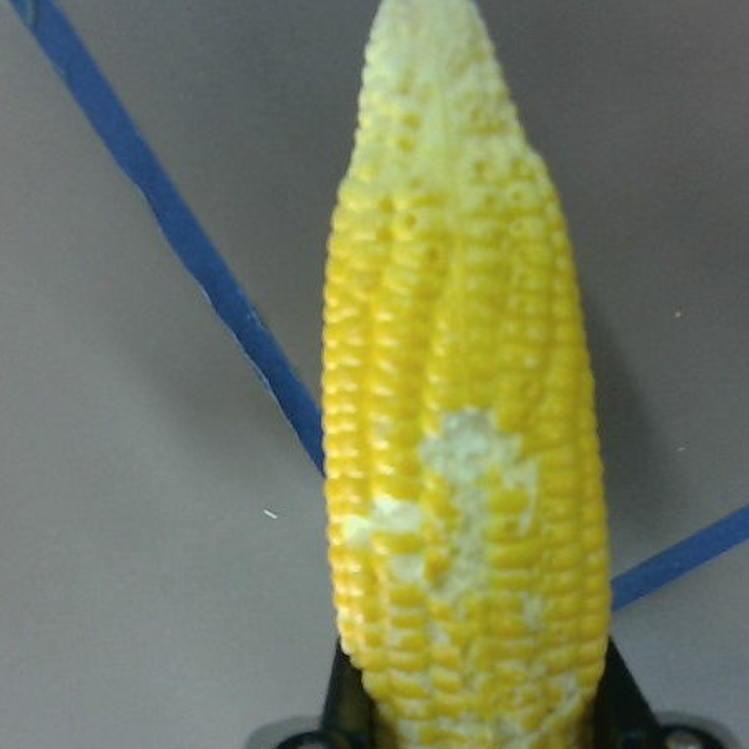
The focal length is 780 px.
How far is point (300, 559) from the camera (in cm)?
23.7
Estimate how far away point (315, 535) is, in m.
0.236
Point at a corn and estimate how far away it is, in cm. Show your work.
Position in the image: (465, 502)
Edge pixels: (323, 403), (592, 393)
Span in pixels = √((592 − 323)² + (403 − 393)²) = 269 px
Physical span ≈ 4.5 cm
Depth = focal length × physical span / span in pixels = 780 × 4.5 / 269 = 13.0 cm
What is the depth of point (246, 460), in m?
0.231
